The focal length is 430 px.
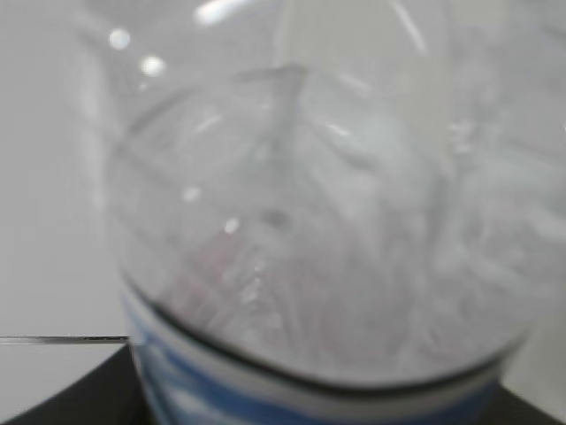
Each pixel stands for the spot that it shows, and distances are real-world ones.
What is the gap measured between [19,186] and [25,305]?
0.350ft

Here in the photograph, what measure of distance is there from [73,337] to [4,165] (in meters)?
0.17

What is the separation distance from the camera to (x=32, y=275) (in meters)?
0.39

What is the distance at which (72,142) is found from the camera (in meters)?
0.41

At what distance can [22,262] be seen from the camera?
0.39m

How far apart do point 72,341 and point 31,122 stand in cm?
20.3

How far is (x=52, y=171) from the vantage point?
0.41m

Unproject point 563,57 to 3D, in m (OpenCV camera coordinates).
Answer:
(0.209, -0.105, 0.327)

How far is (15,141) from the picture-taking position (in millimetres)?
403

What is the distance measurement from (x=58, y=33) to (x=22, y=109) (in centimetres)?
8.1

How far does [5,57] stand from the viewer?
1.353 ft

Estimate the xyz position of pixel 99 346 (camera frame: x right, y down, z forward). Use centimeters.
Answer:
(-16.3, 13.2, 39.0)

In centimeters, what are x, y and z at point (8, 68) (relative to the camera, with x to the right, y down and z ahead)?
(-25.8, -12.1, 41.2)

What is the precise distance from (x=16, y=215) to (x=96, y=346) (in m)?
0.14

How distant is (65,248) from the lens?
0.40m

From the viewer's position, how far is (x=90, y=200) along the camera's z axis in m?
0.41

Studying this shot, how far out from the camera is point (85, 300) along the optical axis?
1.287 ft

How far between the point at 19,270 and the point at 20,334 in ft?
0.18
